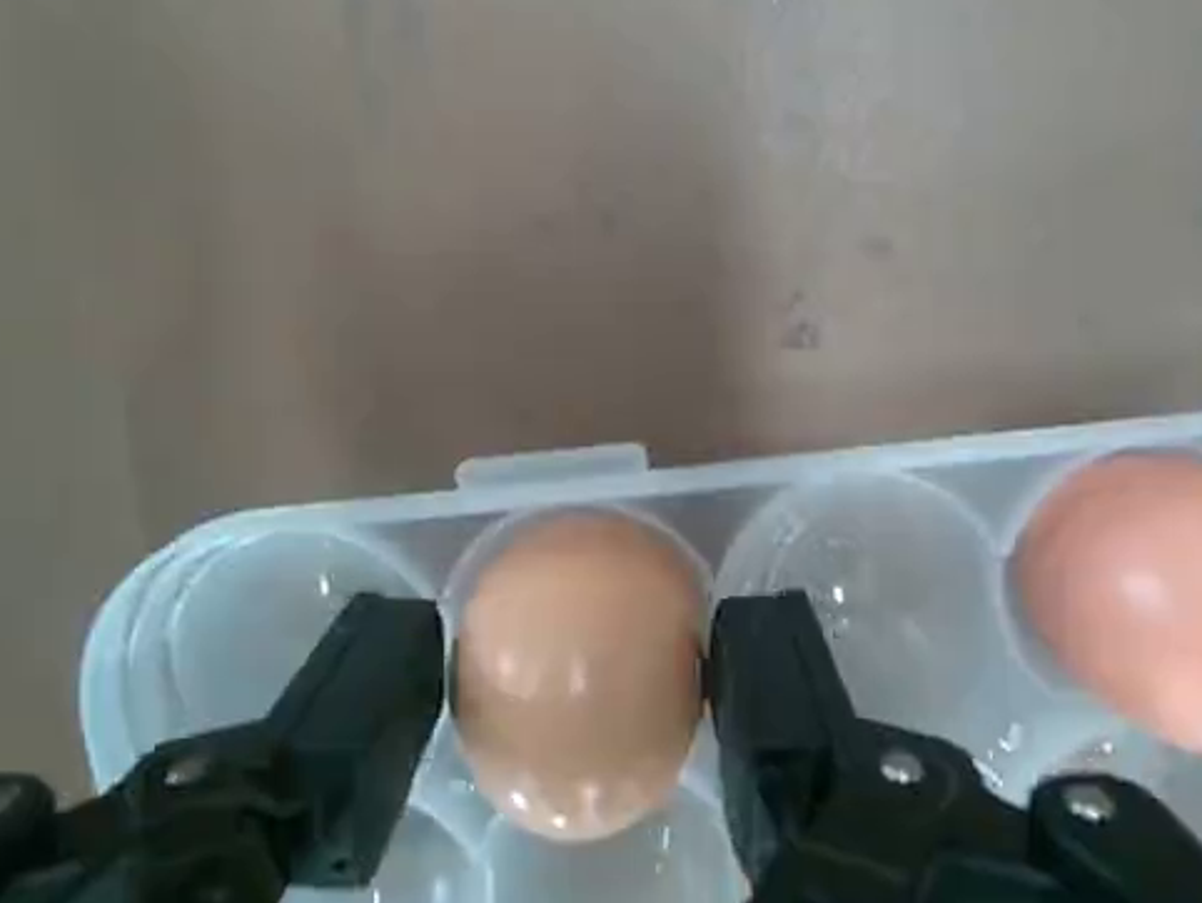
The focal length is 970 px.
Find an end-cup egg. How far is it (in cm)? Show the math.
Position in the image: (574, 664)
Edges: (577, 510), (577, 841)
Size in pixels = 841 − 510 = 331 px
Actual size ≈ 4.5 cm
Depth = focal length × actual size ÷ size in pixels = 970 × 4.5 ÷ 331 = 13.2 cm
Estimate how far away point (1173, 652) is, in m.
0.140
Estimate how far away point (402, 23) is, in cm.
17.7
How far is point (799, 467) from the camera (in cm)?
15.6
